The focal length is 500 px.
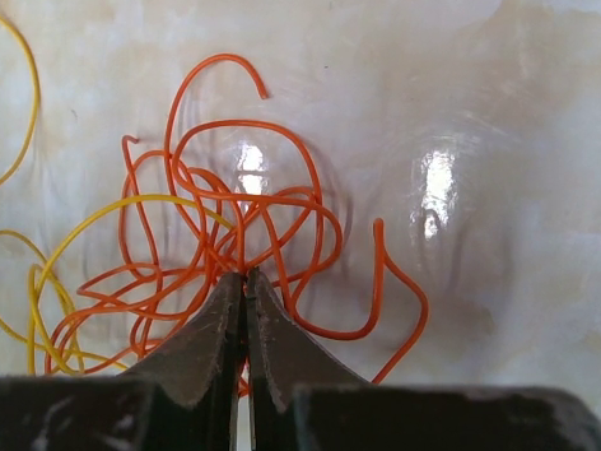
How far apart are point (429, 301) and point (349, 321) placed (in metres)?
0.024

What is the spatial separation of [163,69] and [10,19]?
3.68 inches

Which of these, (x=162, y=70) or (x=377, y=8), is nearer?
(x=377, y=8)

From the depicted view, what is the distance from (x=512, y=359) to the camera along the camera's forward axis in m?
0.131

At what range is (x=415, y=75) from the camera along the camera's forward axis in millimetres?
136

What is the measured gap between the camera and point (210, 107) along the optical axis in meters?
0.165

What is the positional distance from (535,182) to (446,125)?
2.6 cm

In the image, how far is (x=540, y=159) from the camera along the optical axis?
0.411ft

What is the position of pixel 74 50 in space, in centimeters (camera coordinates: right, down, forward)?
(-9.1, -7.0, 19.1)

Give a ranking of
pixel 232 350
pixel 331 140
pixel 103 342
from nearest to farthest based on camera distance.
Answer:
pixel 232 350
pixel 331 140
pixel 103 342

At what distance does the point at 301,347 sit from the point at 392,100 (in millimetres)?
79

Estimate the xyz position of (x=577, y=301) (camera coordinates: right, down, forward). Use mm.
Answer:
(66, 18, 124)

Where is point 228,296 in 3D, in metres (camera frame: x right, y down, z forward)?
(-0.017, 0.017, 0.117)

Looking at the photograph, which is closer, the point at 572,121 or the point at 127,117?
the point at 572,121

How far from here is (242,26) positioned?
158mm

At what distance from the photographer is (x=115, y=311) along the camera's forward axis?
18.4 cm

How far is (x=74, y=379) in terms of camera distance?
0.033m

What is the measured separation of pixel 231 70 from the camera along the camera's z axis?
0.528 ft

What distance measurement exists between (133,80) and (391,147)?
3.96 inches

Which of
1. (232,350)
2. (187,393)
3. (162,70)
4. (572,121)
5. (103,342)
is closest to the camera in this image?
(187,393)

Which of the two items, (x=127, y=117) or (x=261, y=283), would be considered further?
(x=127, y=117)

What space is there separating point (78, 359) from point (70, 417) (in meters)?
0.191

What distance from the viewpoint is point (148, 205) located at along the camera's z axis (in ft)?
0.590
